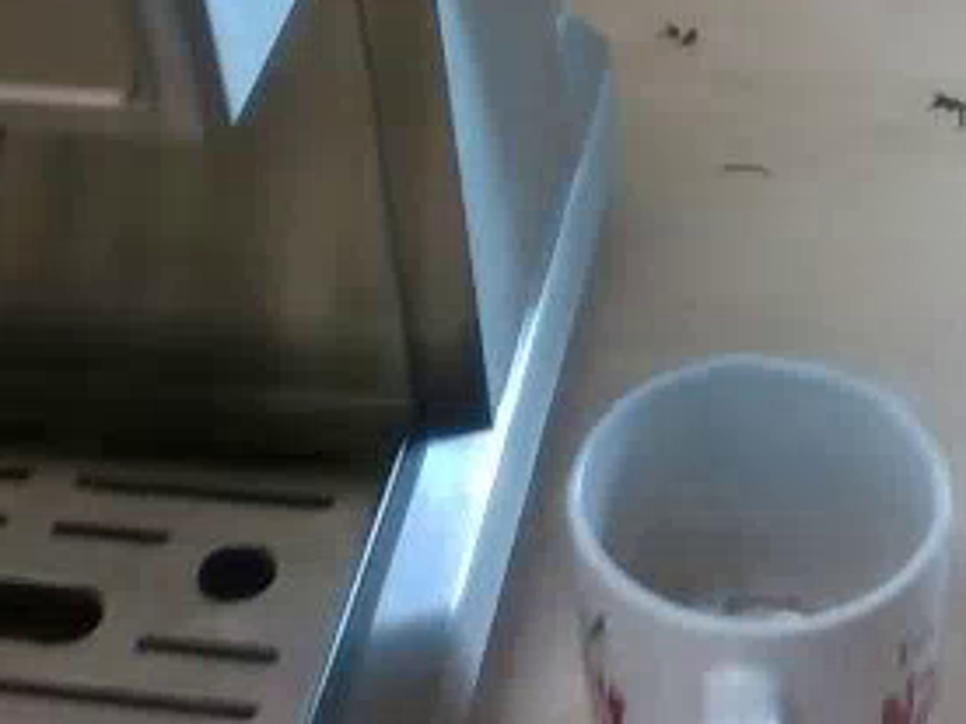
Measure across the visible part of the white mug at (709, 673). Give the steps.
True size: about 7.6 cm
Opposite edges: (586, 673), (939, 673)
Size in pixels = 939 - 586 = 353 px
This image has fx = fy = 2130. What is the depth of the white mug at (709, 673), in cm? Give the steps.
Distance from the camera = focal length * true size / size in pixels = 2130 * 7.6 / 353 = 45.9 cm
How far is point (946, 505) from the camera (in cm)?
45.1
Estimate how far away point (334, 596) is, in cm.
49.6
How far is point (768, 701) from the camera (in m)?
0.432
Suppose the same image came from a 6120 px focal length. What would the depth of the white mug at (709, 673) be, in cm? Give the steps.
Distance from the camera = focal length * true size / size in pixels = 6120 * 7.6 / 353 = 131.8 cm
